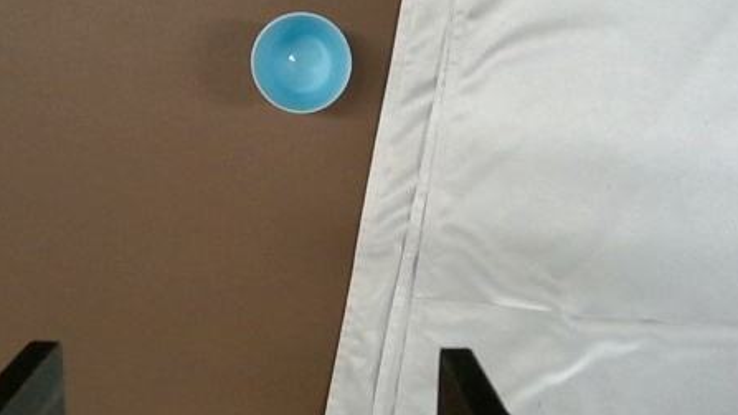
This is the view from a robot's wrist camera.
The arm's lateral step to align the jaws with the blue cup is 1.6 cm to the right.
Counting only the direction the gripper points, the blue cup is ahead of the jaw tips by 41.3 cm.
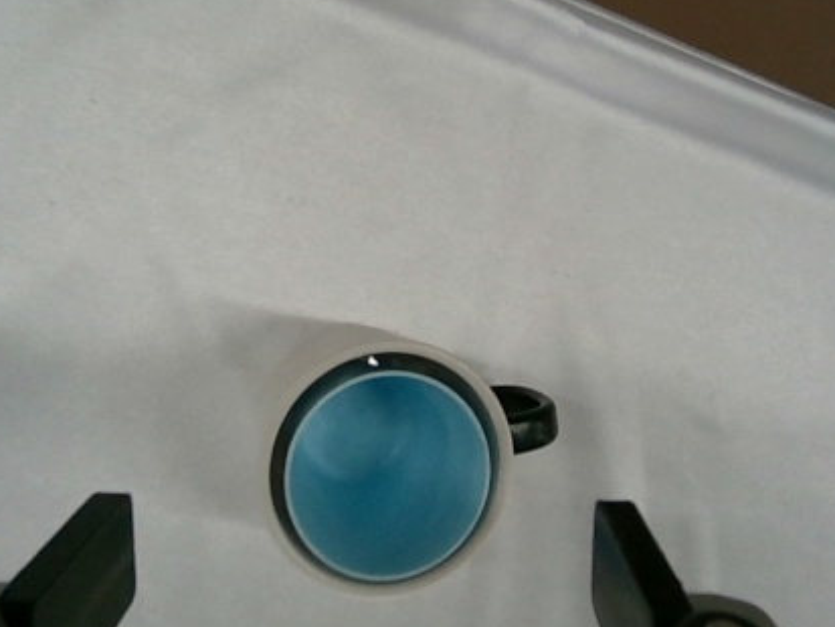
The arm's lateral step to align the jaws with the mug is 0.2 cm to the right.
Counting only the direction the gripper points, the mug is ahead of the jaw tips by 18.4 cm.
